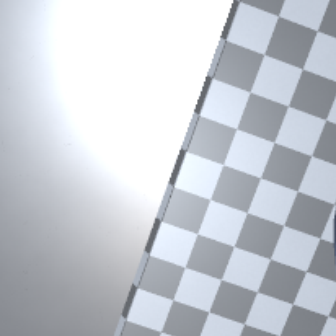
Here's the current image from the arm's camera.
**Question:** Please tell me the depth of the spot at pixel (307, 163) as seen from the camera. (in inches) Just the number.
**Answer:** 9.4

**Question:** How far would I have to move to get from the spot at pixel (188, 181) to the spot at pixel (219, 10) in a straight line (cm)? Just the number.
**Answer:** 94.7

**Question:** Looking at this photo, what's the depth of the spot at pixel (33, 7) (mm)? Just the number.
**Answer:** 1200

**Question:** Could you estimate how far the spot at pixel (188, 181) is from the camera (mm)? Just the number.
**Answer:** 245

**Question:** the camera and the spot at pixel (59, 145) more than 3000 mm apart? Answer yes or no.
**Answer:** no

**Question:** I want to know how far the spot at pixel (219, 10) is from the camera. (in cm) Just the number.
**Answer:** 116.7

